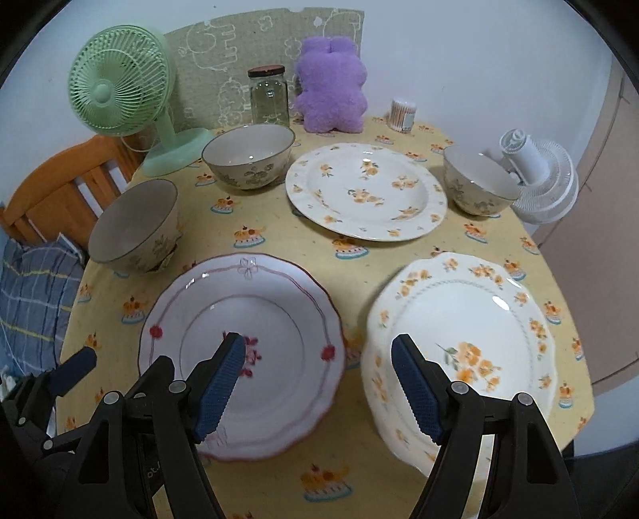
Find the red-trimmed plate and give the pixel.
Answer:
(248, 347)

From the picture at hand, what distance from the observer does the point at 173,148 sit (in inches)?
14.92

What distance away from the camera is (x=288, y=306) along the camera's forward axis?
210 mm

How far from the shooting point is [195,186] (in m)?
0.333

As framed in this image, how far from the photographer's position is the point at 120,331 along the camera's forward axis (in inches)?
7.94

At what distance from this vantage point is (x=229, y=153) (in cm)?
30.6

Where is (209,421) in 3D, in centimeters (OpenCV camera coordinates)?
(-3.7, 5.1, 6.8)

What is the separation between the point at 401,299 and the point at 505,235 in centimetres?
23.6

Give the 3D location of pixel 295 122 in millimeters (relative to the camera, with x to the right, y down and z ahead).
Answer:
(-48, -329, 460)

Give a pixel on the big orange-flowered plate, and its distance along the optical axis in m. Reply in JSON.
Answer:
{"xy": [471, 331], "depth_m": 0.198}

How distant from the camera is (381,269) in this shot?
0.249 m

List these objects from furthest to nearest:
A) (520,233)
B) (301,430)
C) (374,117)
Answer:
1. (374,117)
2. (520,233)
3. (301,430)

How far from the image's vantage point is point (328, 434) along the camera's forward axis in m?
0.162

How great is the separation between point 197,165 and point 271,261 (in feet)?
0.960

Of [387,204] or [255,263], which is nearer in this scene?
[255,263]

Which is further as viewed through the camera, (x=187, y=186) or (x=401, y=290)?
(x=187, y=186)

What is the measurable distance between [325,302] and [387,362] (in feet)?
0.225

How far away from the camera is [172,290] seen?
198mm

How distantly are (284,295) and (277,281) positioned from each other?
0.53 inches
